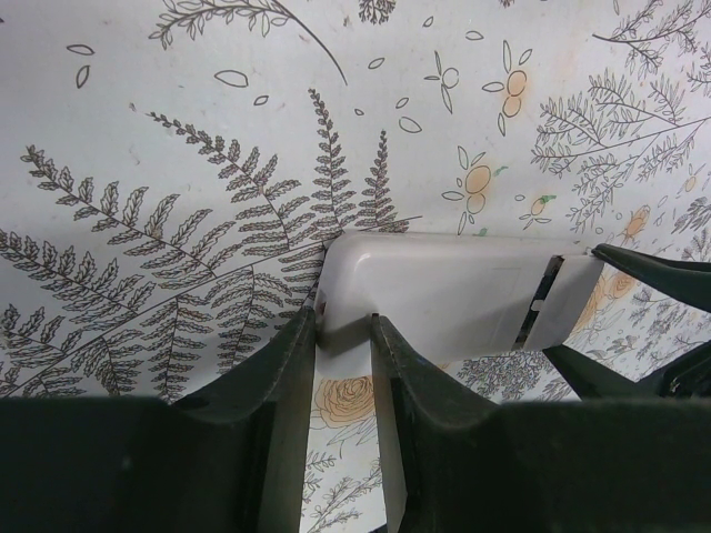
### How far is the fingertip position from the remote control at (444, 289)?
0.040 m.

